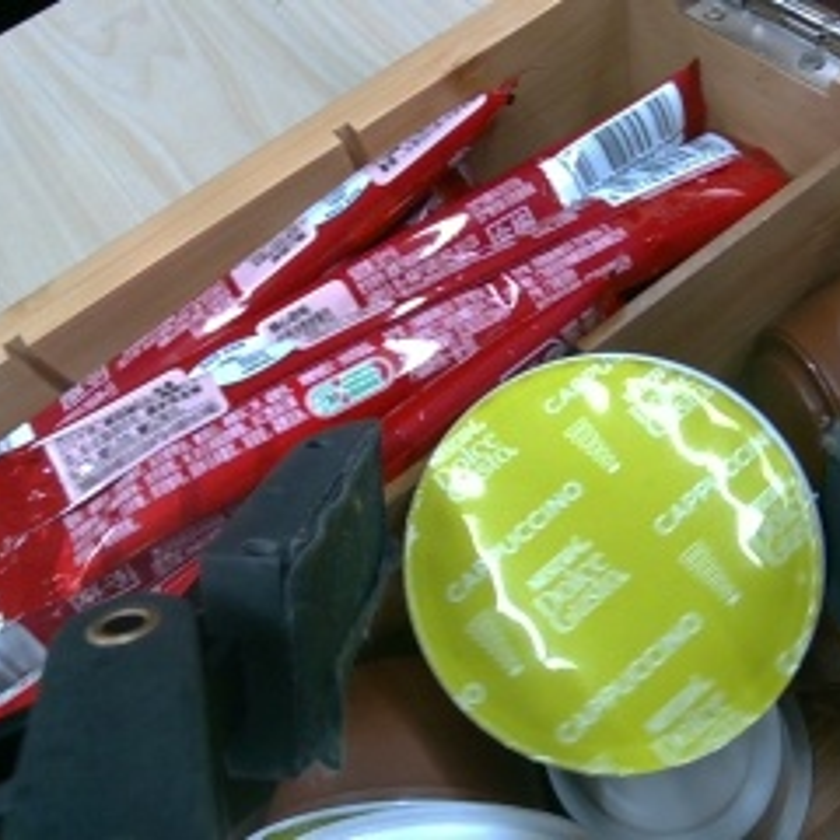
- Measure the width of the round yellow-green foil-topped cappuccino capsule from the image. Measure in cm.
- 4.5 cm.
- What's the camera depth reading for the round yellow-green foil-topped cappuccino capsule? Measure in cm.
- 8.3 cm.
